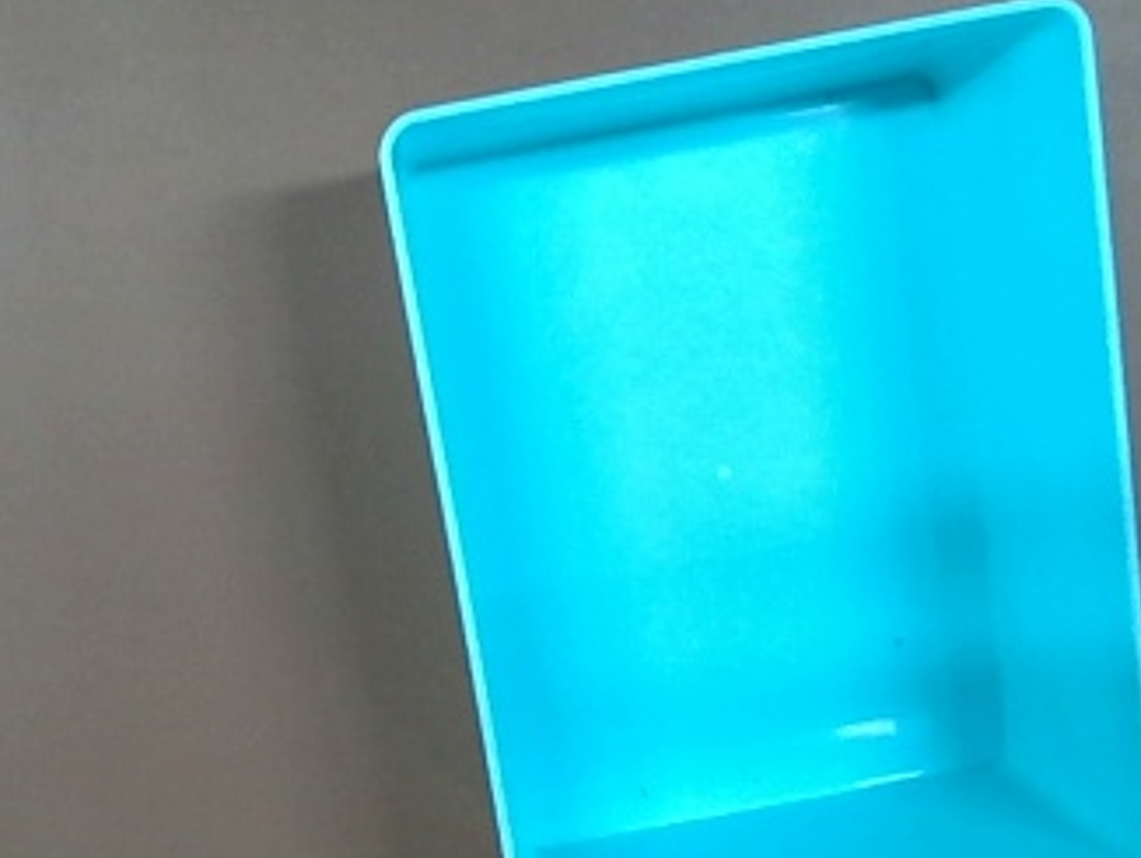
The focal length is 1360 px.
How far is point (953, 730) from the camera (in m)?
0.592
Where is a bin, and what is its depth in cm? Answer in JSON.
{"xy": [761, 457], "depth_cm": 57.2}
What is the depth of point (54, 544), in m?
0.574
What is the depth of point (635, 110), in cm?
50.8
